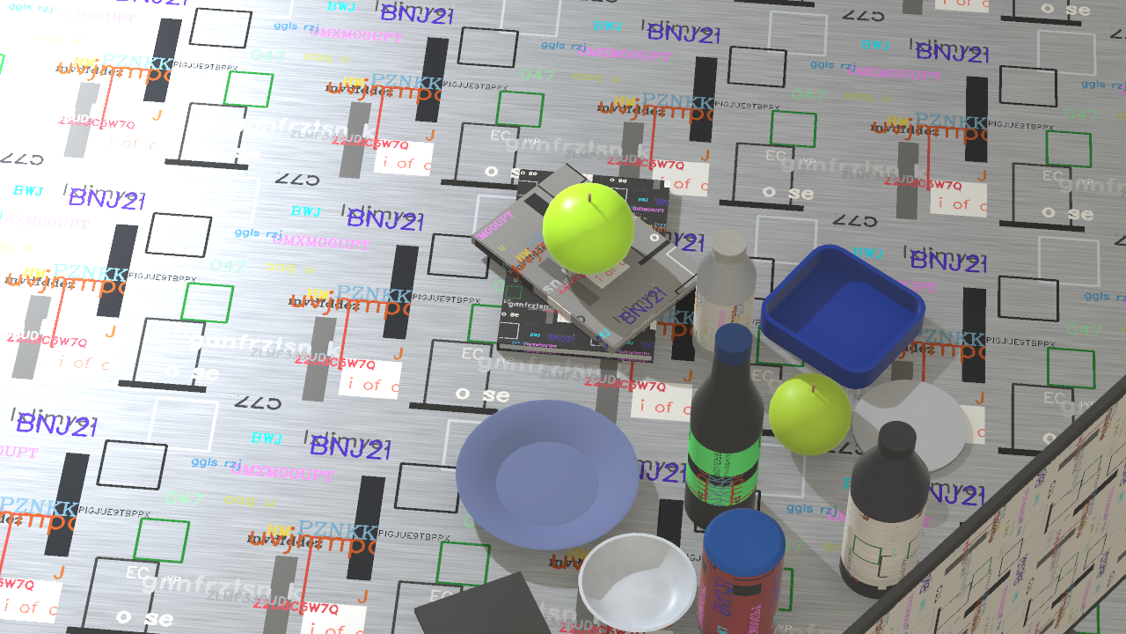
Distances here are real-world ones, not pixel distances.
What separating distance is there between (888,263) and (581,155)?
0.303 m

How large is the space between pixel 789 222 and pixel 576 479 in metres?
0.349

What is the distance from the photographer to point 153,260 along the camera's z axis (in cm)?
298.1

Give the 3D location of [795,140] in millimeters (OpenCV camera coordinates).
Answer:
(216, -163, 3079)

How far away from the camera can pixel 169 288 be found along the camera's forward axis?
2.962 meters

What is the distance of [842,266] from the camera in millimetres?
2981

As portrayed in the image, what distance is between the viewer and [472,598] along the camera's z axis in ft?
9.045

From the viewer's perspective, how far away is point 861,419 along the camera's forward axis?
2878mm

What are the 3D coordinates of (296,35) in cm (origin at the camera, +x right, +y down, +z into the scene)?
(-25.2, -26.6, 315.1)

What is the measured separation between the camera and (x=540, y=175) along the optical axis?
119.45 inches

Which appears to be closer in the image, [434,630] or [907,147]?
[434,630]

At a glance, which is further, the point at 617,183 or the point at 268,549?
the point at 617,183

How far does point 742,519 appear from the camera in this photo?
8.756ft

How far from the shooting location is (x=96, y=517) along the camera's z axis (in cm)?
280.9

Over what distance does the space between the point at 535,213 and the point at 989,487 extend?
18.94 inches

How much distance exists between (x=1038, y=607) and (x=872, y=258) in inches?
20.78

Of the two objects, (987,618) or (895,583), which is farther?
(895,583)
